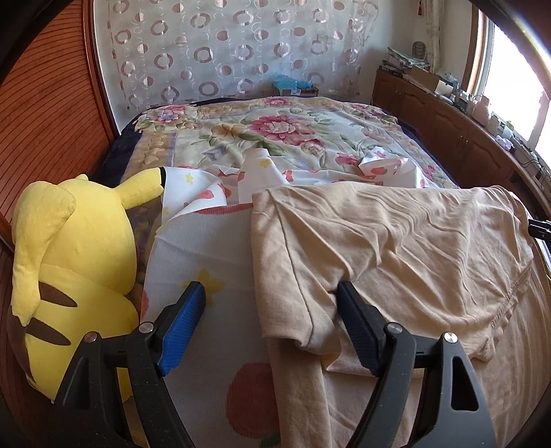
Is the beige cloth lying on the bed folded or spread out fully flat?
Folded, a bit rumpled
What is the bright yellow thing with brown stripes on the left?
A plush toy
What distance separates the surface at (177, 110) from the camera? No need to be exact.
829 millimetres or so.
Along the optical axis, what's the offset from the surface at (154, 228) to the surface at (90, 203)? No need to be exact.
About -170 millimetres.
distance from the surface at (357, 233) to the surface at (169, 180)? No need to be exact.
374 millimetres
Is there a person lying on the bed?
No
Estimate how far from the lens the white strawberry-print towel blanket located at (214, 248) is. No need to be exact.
Depth: 133 millimetres.
